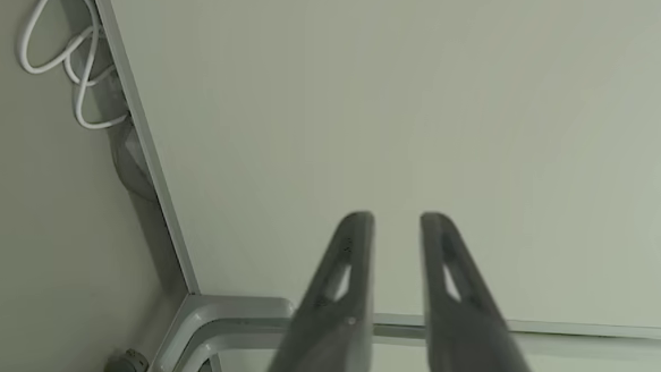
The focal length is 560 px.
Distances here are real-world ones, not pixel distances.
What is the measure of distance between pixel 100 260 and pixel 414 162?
1.593 ft

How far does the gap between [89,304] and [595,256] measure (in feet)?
2.450

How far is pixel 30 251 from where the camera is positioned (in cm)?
74.0

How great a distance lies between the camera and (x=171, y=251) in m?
1.068

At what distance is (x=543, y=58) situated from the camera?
0.656 meters

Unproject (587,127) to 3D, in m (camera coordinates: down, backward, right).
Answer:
(-0.077, -0.688, 0.338)

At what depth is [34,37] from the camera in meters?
0.741

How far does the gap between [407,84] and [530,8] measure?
7.01 inches

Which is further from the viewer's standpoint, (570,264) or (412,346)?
(412,346)

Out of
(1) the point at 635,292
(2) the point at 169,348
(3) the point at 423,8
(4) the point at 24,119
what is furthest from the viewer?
(2) the point at 169,348

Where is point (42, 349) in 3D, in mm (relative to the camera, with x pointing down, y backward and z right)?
(210, -759, -363)

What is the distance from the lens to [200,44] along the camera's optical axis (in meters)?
0.753

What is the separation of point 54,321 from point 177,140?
0.290 meters

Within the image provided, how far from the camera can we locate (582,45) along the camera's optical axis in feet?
2.089

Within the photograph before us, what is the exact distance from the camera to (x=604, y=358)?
0.867 metres

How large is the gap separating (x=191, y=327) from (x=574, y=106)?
716 millimetres

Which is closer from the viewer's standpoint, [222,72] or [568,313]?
[222,72]

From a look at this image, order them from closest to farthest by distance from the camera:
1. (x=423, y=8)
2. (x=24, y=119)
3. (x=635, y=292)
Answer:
(x=423, y=8) → (x=24, y=119) → (x=635, y=292)

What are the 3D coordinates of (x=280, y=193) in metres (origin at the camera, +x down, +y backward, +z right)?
(0.011, -0.856, -0.071)

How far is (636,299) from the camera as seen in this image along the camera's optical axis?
0.809 metres

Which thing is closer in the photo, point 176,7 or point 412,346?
point 176,7

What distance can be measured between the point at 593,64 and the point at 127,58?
2.000 ft

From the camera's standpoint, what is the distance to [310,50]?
72.2cm
